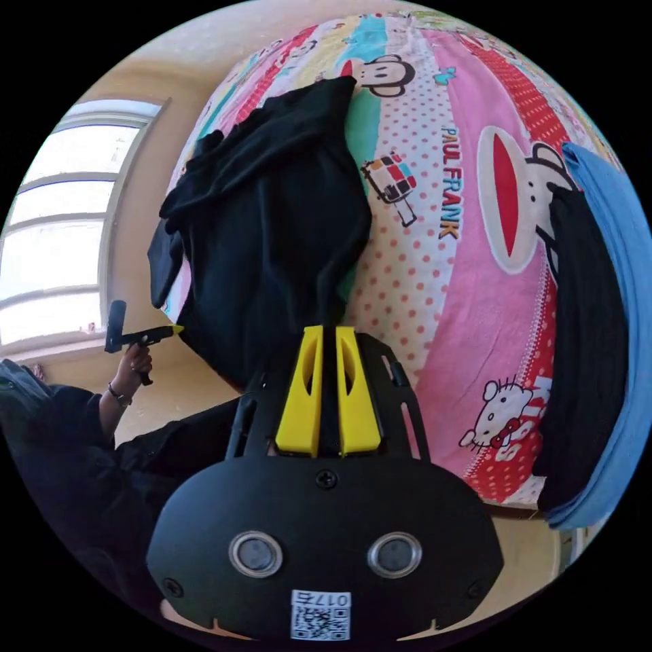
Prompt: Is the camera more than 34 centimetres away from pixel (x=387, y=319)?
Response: No.

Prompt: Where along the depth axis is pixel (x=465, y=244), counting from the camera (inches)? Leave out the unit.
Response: 7.0

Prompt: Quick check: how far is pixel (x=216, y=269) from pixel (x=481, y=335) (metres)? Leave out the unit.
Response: 0.506

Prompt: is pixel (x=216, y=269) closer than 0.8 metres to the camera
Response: Yes.

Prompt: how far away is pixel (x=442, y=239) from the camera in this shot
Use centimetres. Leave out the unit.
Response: 19.2

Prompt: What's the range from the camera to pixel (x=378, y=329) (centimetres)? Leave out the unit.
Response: 24.9

